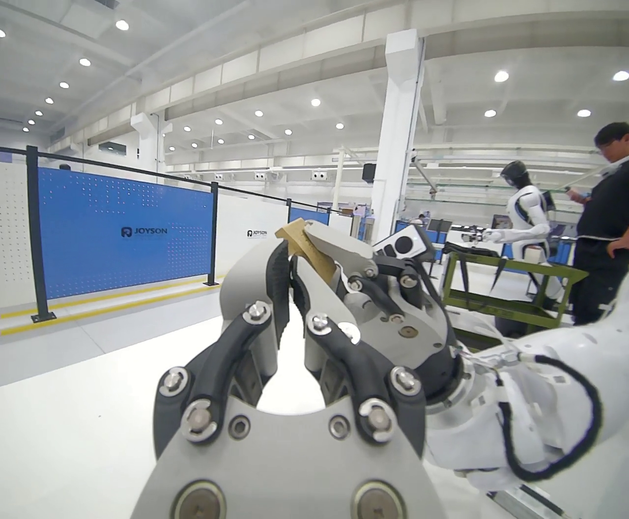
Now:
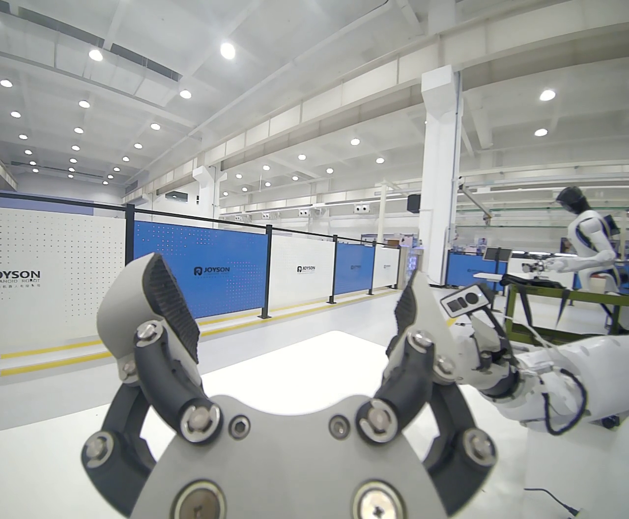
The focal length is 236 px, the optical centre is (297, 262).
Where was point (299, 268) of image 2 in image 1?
[249, 232]
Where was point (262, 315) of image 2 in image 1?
[208, 282]
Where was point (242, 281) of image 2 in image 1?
[183, 245]
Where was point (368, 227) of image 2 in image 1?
[324, 195]
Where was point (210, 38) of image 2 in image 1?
out of view
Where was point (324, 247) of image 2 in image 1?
[277, 211]
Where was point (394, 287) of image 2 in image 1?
hidden
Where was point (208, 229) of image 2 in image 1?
[141, 183]
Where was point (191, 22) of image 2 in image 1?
out of view
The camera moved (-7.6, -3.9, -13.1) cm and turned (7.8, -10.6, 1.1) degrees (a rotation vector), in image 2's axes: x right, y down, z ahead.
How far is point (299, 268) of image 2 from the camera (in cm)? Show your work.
Same point in image 1: (249, 232)
Lens distortion: small
Corrected for the turn = (249, 232) rotated by (-7.8, 10.6, -1.1) degrees = (293, 265)
Shift in x = 293 - 299 = -6 px, too small to triangulate
Estimated depth ≈ 339.6 cm
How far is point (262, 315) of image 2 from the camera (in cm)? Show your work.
Same point in image 1: (208, 282)
Lens distortion: small
Corrected for the turn = (208, 282) rotated by (-7.8, 10.6, -1.1) degrees = (255, 314)
Shift in x = 255 - 262 = -7 px, too small to triangulate
Estimated depth ≈ 293.7 cm
